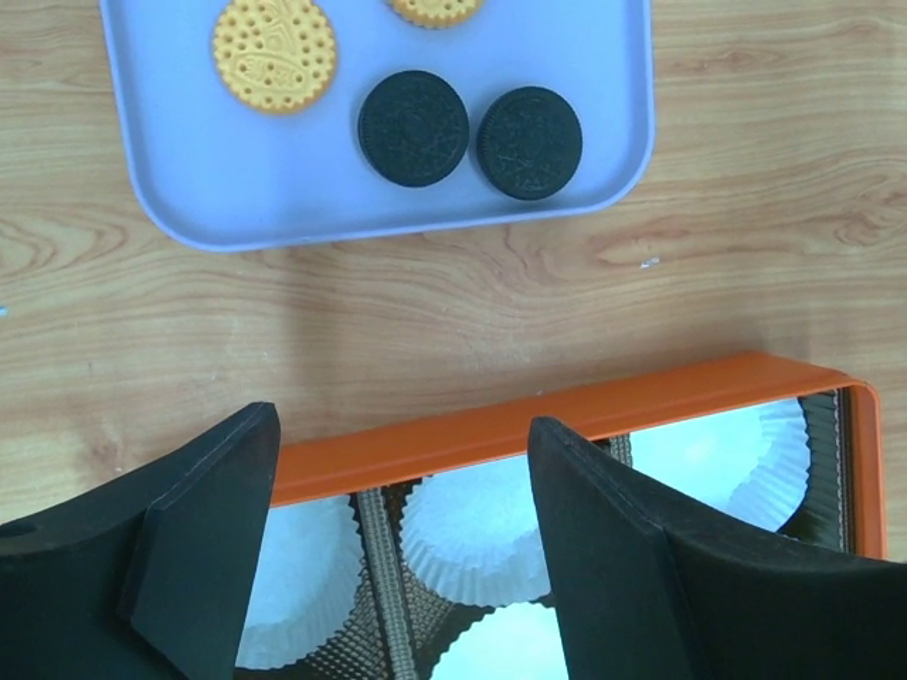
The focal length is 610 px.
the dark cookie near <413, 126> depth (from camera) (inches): 10
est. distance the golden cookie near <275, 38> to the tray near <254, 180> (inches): 2
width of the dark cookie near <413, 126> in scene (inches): 2
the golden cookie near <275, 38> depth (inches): 9
